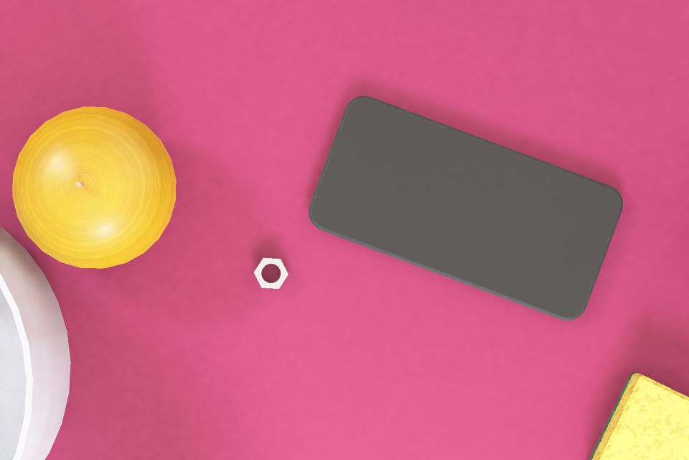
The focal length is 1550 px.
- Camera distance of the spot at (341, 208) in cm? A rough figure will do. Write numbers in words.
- eighty-four centimetres
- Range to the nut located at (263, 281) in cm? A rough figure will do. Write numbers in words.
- eighty-four centimetres
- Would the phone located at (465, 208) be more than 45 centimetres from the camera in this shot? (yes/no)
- yes
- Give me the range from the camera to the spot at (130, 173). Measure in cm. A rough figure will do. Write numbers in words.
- seventy-eight centimetres
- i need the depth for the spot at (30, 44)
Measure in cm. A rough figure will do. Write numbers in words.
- eighty-five centimetres
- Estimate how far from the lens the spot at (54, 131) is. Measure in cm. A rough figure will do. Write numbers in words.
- seventy-eight centimetres
